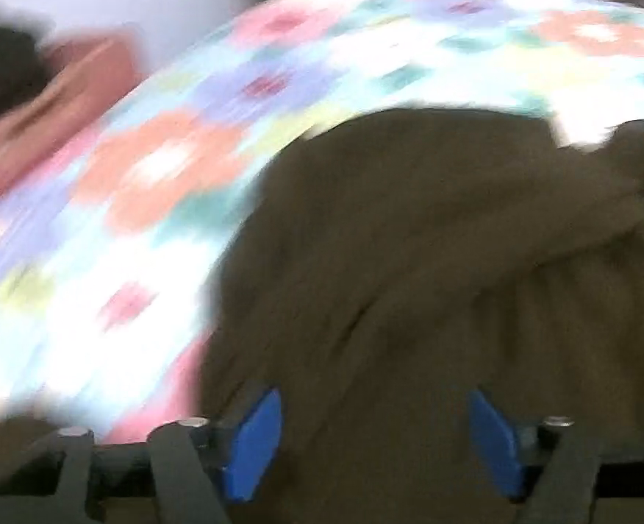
the surface at column 22, row 37 distance from lens = 0.583 m.
the surface at column 583, row 177 depth value = 0.342 m.
range to the surface at column 40, row 224 = 0.442 m.
proximity winner the surface at column 409, row 176 vs the surface at column 132, row 184 = The surface at column 409, row 176.
distance the surface at column 22, row 37 to the surface at column 470, row 305 = 0.627 m.
dist the surface at column 15, row 43 to the surface at column 40, row 224 = 0.305 m.
